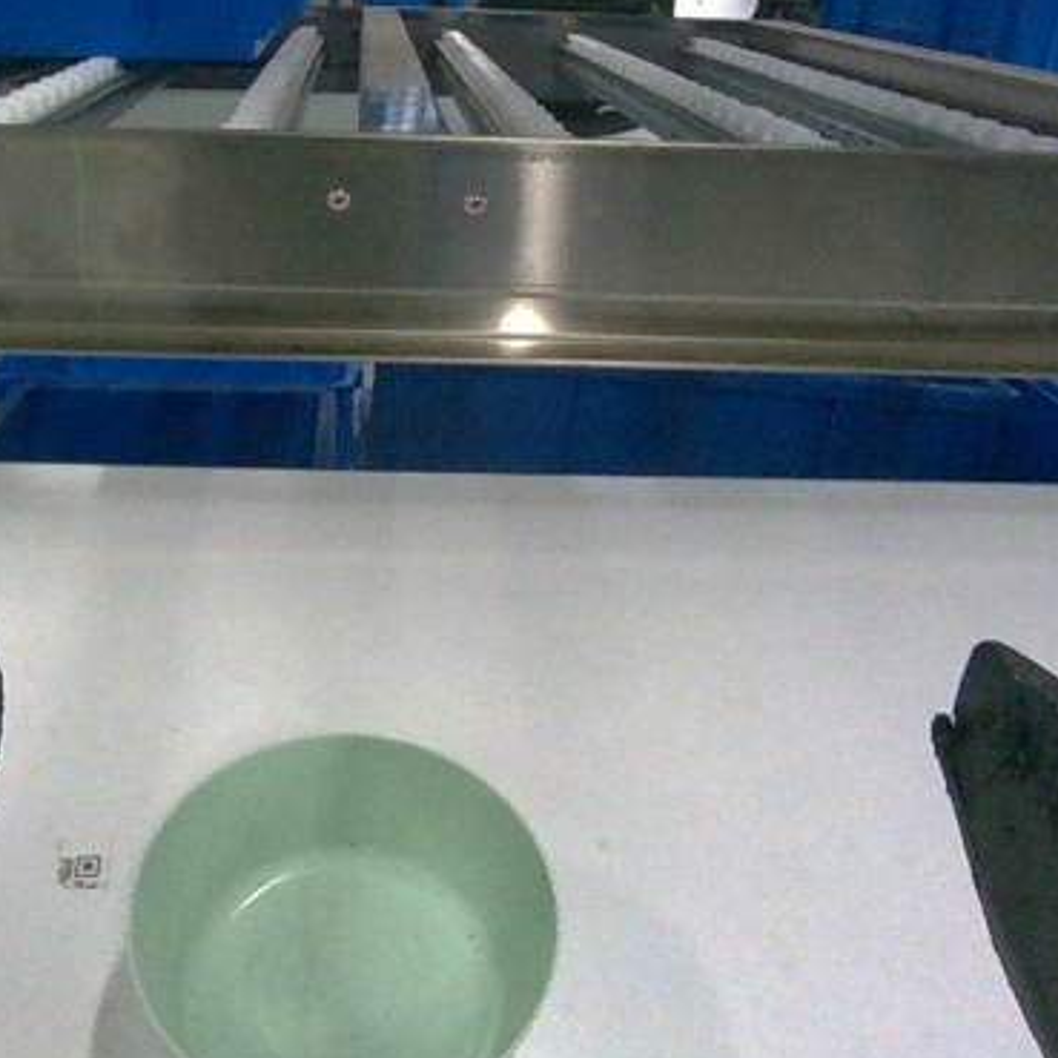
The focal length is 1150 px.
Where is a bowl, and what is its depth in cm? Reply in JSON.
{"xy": [342, 910], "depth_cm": 36.2}
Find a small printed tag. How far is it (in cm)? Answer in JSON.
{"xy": [84, 867], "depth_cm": 37.5}
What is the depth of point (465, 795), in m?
0.358
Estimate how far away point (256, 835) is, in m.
0.367
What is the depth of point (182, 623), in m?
0.482
